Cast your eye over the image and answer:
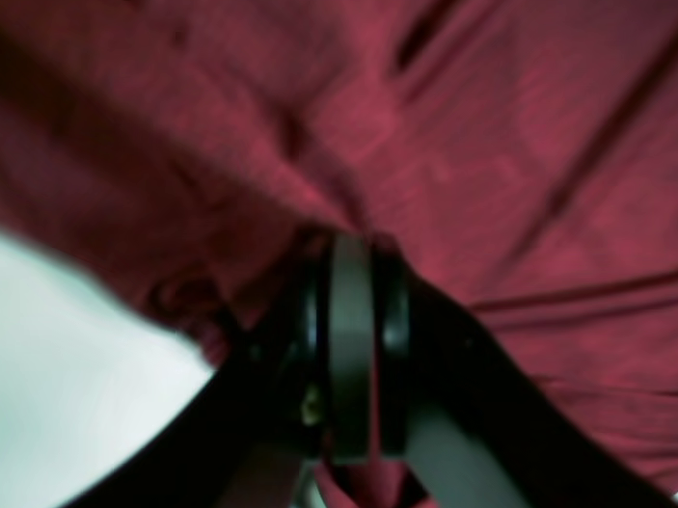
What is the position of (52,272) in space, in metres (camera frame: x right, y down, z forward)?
(-0.092, 0.006, 0.174)

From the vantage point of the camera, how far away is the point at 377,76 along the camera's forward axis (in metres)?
0.169

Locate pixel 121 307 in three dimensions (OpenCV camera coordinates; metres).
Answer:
(-0.070, 0.017, 0.172)

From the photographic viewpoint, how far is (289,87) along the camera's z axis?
0.522ft

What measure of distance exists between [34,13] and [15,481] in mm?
146

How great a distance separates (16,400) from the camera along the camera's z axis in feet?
0.569

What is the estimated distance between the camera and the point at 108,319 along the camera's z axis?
0.576ft

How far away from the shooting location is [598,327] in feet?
0.627

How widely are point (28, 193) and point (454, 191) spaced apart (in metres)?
0.138

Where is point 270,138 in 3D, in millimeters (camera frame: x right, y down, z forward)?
(-20, -34, 159)

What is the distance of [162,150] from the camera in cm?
15.5

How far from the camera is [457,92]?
18.4cm

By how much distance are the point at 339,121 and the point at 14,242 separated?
0.360ft

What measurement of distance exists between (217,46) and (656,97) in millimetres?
154

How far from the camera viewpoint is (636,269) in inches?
7.56

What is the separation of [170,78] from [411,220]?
0.086 m

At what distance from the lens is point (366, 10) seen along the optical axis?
0.174m

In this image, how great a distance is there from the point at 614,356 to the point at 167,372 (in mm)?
163
